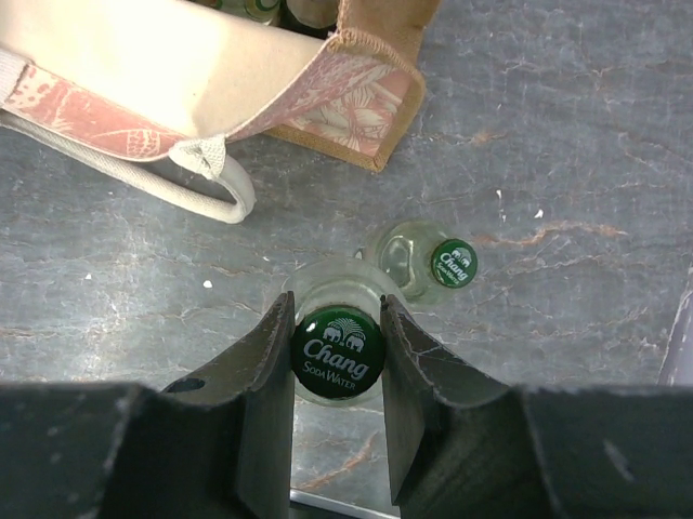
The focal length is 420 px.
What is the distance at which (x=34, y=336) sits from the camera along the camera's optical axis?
0.35 metres

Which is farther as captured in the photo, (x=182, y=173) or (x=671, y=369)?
(x=671, y=369)

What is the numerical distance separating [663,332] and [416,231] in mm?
348

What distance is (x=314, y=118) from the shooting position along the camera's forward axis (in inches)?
13.47

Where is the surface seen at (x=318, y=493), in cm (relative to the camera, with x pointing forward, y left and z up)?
(6.8, 0.4, -3.8)

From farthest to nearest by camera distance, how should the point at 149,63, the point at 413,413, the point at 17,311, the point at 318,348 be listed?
the point at 17,311
the point at 149,63
the point at 318,348
the point at 413,413

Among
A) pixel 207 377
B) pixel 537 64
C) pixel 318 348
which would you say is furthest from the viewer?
pixel 537 64

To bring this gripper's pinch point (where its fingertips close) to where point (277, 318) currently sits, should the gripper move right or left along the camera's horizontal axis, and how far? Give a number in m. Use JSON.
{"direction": "left", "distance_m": 0.018}

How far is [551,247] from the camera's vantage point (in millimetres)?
419

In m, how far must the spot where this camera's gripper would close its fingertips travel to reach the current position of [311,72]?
0.09

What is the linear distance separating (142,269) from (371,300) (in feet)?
0.94

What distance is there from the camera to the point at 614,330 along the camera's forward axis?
42.9 cm

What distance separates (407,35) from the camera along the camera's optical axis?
0.37m

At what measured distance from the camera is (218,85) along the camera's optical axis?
23.1cm

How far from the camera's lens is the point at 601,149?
0.43 metres

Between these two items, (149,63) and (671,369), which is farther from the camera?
(671,369)

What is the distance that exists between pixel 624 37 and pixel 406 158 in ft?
0.89

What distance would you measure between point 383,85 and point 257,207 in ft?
0.52

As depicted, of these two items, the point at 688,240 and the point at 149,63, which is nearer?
the point at 149,63

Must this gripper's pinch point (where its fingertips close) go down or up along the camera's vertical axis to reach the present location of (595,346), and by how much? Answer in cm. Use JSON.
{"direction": "down", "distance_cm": 7.0}

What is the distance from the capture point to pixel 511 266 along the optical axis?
41.2cm

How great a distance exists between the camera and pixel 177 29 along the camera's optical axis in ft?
0.73

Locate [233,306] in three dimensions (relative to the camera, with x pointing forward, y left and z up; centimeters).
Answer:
(37.1, 9.9, -4.0)

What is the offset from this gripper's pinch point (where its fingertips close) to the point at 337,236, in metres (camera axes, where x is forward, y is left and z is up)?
(0.237, 0.006, 0.039)

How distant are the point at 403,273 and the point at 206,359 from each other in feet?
0.67

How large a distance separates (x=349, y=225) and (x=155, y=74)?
0.671 ft

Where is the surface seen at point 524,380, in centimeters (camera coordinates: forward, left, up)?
(41.3, -17.5, -11.7)
